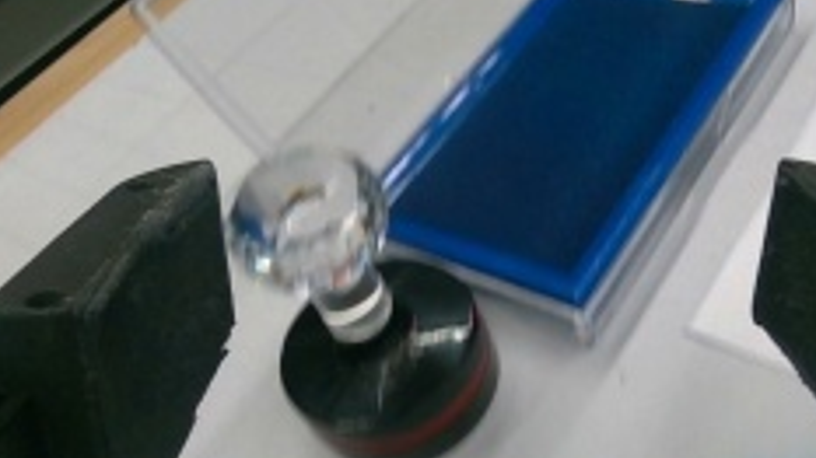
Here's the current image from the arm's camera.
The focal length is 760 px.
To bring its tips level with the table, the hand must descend 9.0 cm.
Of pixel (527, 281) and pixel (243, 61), pixel (527, 281) is lower.
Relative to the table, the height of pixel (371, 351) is 2.7 cm.
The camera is 16.7 cm above the table.
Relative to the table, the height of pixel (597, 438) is 0.0 cm.
